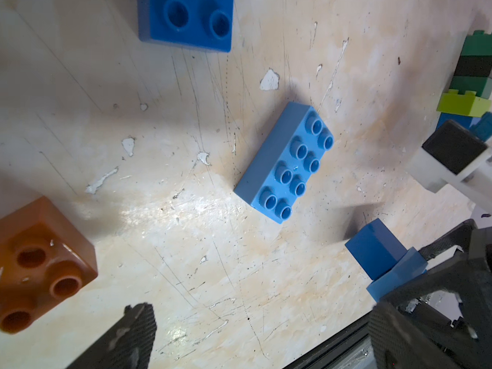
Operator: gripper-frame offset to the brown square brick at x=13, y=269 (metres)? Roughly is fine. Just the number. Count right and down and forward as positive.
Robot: [-0.08, -0.03, +0.00]
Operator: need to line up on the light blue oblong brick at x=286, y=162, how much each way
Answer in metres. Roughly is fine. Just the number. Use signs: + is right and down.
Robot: [+0.02, -0.03]
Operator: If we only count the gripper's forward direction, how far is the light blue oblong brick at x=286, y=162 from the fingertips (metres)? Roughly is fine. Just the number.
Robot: 0.07
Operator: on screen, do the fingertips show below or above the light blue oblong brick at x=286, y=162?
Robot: below
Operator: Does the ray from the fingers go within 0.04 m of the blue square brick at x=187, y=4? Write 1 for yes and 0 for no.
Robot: 0
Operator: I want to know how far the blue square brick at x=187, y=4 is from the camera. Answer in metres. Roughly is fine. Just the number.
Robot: 0.08
